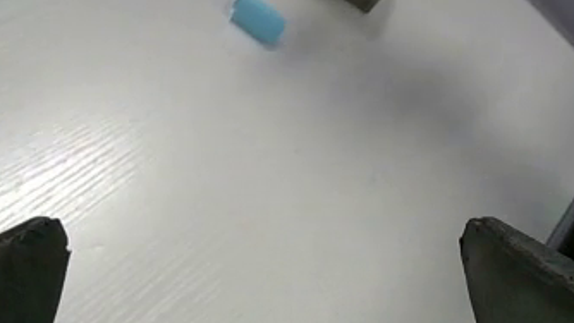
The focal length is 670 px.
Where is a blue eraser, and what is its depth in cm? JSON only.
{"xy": [251, 11], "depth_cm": 52.3}
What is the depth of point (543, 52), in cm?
71.2
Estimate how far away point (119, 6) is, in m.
0.485
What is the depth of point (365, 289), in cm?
46.2
